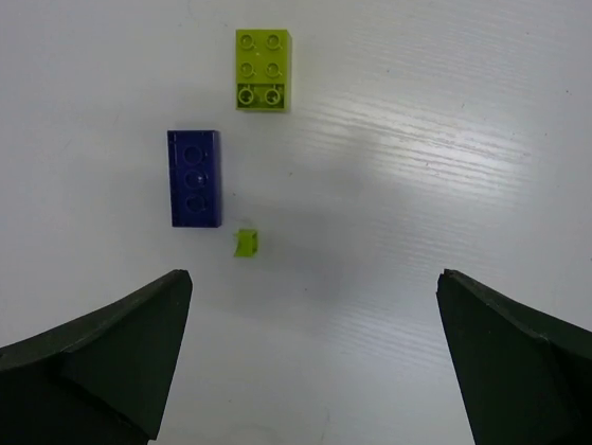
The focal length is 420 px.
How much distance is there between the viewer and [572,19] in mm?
237

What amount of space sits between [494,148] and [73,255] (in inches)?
11.78

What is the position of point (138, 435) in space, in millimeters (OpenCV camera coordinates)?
(-40, 55, 109)

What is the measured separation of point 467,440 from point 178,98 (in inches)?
12.24

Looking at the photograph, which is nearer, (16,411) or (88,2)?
(16,411)

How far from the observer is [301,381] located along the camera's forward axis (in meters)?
0.300

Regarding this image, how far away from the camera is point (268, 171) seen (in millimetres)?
278

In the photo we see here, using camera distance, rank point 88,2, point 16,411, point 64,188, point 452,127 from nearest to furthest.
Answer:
point 16,411, point 452,127, point 88,2, point 64,188

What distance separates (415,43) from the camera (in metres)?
0.252

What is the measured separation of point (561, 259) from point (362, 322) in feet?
0.449

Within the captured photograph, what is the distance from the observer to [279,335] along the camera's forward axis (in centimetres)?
29.6

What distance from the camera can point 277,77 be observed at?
0.817 feet

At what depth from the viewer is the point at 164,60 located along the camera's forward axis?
27.7 cm

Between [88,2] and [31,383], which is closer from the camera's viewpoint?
[31,383]

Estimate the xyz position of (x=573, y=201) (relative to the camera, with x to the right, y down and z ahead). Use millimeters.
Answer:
(176, -13, 253)

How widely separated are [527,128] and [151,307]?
0.792 feet

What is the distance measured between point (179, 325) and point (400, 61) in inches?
8.06

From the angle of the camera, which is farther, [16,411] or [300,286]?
[300,286]

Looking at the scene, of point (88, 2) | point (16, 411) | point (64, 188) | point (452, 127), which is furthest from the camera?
point (64, 188)

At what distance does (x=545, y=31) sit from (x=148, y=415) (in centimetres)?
28.3

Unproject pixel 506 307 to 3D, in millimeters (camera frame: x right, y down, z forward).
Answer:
(53, 21, 101)

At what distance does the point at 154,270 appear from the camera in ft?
0.991

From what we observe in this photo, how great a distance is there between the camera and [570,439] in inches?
2.76
